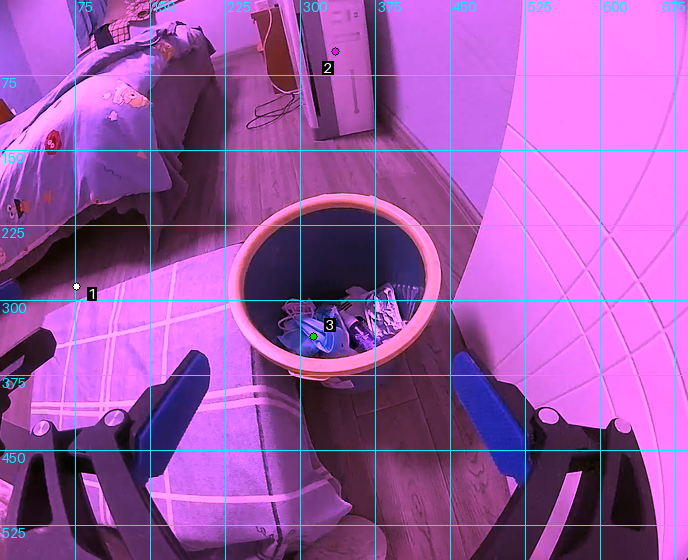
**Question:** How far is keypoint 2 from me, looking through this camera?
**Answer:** 75.6 centimeters

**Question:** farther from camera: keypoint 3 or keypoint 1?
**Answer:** keypoint 1

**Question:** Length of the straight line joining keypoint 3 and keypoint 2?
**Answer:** 85.7 centimeters

